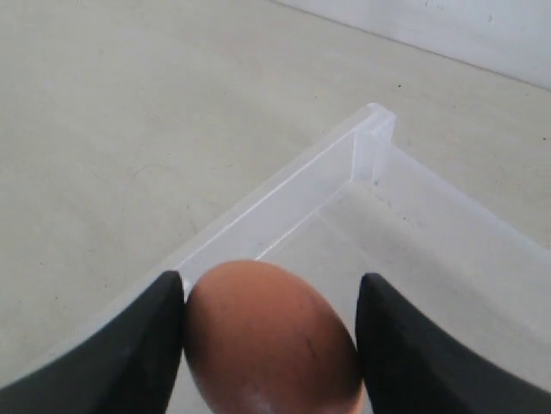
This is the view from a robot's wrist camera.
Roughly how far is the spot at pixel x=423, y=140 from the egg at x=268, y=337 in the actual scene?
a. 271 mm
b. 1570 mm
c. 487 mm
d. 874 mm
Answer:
a
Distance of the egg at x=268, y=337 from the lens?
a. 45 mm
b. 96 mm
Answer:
b
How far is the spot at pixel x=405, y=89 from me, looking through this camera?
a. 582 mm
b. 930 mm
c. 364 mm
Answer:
c
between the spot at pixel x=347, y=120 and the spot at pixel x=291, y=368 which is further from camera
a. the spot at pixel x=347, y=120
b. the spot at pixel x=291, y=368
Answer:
a
